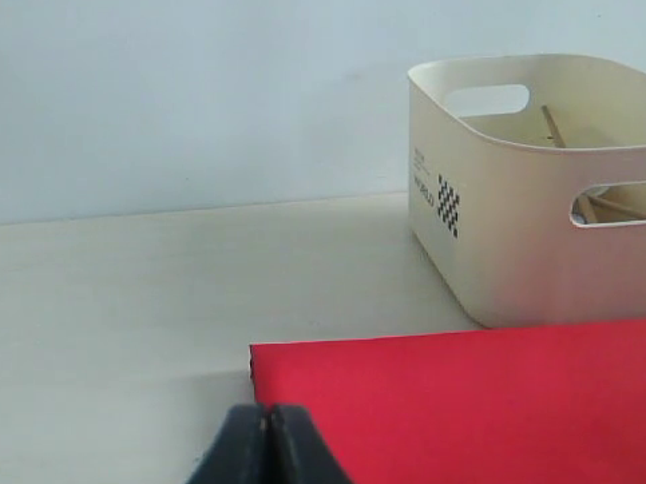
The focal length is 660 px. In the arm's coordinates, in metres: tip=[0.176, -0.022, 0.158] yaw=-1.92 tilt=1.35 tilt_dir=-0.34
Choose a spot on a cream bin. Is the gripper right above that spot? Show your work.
Cream bin: pixel (550, 213)
Spot straight below the gripper: below the picture
Gap right in the picture ≈ 0.168 m
Gap up in the picture ≈ 0.281 m
Picture right, in the arm's axes = (cos(yaw), sin(yaw)) = (cos(-1.92), sin(-1.92)) = (-0.342, -0.940)
Picture up, in the arm's axes = (-sin(yaw), cos(yaw)) = (0.940, -0.342)
Move = gap right × picture right + gap up × picture up = 0.168 × (-0.342, -0.940) + 0.281 × (0.940, -0.342) = (0.207, -0.254) m
Target = tip + move = (0.176, -0.022) + (0.207, -0.254) = (0.383, -0.276) m
Length of the move = √(0.207² + (-0.254)²) = 0.328 m
Lined up (within 0.02 m)? 0.328 ≥ 0.02, so no
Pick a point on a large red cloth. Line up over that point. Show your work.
Large red cloth: pixel (483, 441)
Spot straight below the gripper: below the picture
Gap right in the picture ≈ 0.105 m
Gap up in the picture ≈ 0.168 m
Picture right, in the arm's axes = (cos(yaw), sin(yaw)) = (cos(-1.92), sin(-1.92)) = (-0.342, -0.940)
Picture up, in the arm's axes = (-sin(yaw), cos(yaw)) = (0.940, -0.342)
Move = gap right × picture right + gap up × picture up = 0.105 × (-0.342, -0.940) + 0.168 × (0.940, -0.342) = (0.122, -0.156) m
Target = tip + move = (0.176, -0.022) + (0.122, -0.156) = (0.298, -0.178) m
Length of the move = √(0.122² + (-0.156)²) = 0.198 m
Lined up already (within 0.02 m)? 0.198 ≥ 0.02, so no
